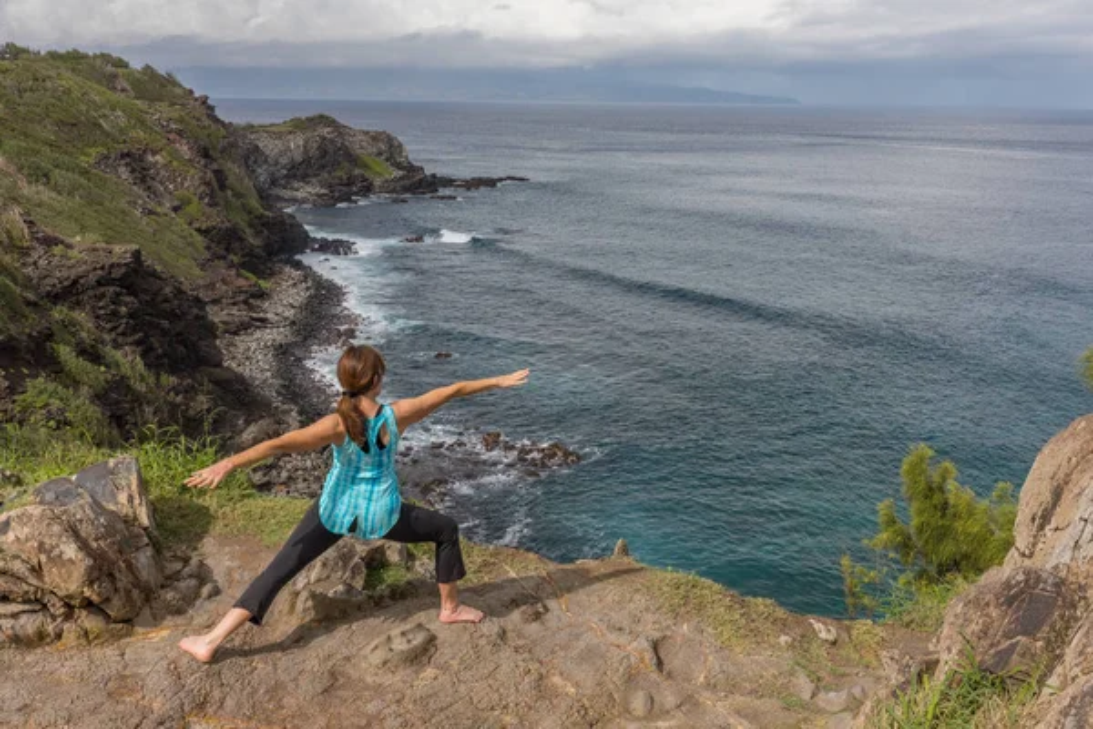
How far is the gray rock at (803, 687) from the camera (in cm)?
704.3
